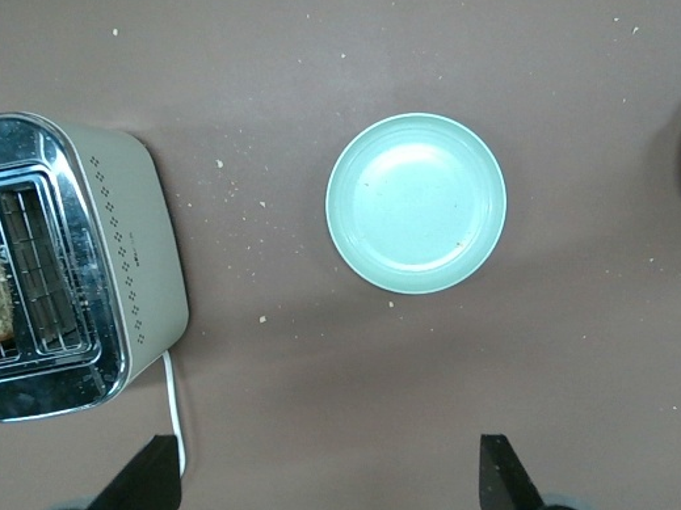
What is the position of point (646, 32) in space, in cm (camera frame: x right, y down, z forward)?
(33.9, -24.7, 54.2)

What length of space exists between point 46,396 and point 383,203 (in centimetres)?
36.9

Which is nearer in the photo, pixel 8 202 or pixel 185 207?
pixel 8 202

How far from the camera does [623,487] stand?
62.2 centimetres

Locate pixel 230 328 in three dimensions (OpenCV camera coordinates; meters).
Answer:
(-0.129, 0.086, 0.604)

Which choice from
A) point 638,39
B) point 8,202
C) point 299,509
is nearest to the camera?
point 8,202

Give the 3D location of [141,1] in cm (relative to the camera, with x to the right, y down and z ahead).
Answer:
(-21.4, -27.3, 55.2)

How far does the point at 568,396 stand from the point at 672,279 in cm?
18.6

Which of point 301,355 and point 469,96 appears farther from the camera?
point 301,355

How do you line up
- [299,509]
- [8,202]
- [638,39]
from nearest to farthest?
1. [8,202]
2. [638,39]
3. [299,509]

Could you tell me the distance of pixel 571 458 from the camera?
24.34 inches

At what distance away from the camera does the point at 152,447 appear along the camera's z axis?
0.456 ft

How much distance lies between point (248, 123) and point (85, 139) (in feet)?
0.593

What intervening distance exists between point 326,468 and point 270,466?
6.8 centimetres

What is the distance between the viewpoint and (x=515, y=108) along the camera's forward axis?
0.558 m

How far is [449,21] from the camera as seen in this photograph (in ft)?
1.793

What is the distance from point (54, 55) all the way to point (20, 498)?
533 millimetres

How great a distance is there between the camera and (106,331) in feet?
1.389

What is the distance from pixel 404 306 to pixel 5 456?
52.0cm

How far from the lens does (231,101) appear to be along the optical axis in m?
0.566

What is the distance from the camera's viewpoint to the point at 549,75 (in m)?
0.552

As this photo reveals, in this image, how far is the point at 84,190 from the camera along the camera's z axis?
1.346 feet
